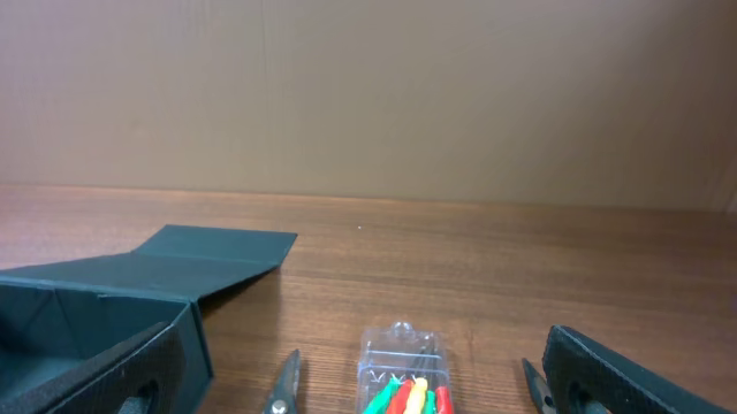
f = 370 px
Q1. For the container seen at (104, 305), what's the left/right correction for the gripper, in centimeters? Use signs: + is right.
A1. -20.4

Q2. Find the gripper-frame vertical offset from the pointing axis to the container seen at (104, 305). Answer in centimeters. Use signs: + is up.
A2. -11.9

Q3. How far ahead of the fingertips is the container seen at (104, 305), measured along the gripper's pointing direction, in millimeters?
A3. 156

